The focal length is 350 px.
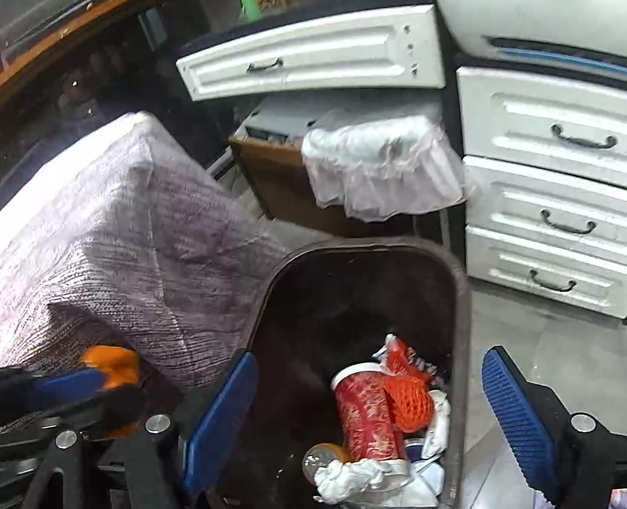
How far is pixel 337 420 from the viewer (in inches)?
18.24

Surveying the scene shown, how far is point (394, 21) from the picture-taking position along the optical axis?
1.533 feet

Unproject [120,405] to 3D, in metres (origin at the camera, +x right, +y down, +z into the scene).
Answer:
(-0.084, 0.062, 0.125)

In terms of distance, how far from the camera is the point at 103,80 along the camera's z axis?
159.6 cm

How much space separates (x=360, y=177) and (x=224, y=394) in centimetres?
68.0

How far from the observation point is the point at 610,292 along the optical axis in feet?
1.811

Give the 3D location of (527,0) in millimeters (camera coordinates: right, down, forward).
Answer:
(249, -322, 294)

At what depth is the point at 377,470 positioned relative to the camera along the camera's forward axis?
0.332m

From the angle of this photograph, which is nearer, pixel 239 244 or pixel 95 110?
pixel 239 244

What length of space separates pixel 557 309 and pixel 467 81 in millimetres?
602

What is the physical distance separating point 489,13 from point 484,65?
0.106m

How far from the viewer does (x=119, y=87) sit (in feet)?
4.987

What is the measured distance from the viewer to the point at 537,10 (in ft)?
0.971

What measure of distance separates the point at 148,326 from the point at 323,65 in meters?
0.581

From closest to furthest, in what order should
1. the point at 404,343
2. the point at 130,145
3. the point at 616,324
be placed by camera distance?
the point at 130,145, the point at 404,343, the point at 616,324

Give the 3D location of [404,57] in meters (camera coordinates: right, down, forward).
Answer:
(0.141, -0.330, 0.511)

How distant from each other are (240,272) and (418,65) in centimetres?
42.8

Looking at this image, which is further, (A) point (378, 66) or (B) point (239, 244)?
(A) point (378, 66)

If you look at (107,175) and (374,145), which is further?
(374,145)

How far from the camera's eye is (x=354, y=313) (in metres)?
0.445

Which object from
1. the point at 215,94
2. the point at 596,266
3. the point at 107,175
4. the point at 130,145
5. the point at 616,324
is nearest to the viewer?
the point at 107,175

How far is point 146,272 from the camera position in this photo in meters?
0.279

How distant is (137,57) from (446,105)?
1.725 m
